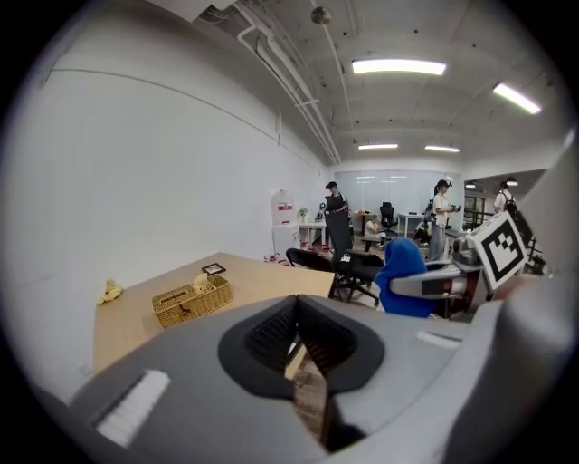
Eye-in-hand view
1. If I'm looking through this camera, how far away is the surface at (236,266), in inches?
Roughly 34.1 in.
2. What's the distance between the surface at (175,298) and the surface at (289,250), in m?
Roughly 0.864 m.
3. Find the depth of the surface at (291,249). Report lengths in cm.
Roughly 110.5 cm.
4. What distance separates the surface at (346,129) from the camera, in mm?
Roughly 3573 mm.
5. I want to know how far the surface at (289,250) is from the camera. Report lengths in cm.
Roughly 114.2 cm.
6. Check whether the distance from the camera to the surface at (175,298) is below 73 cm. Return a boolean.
True
